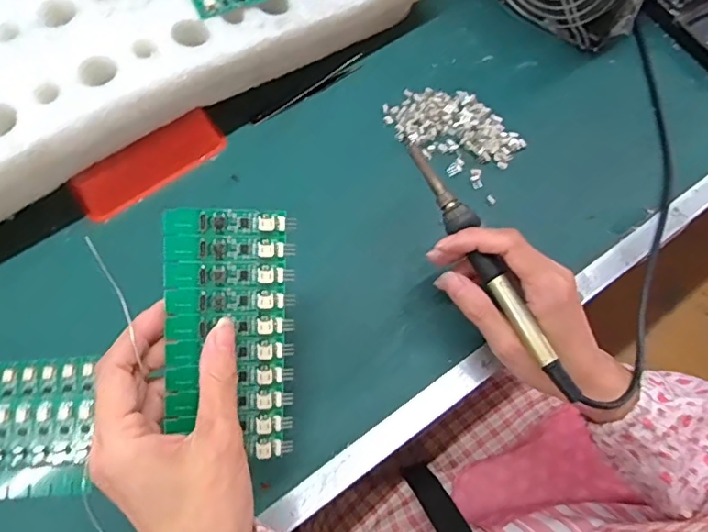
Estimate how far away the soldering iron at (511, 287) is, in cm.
34.7
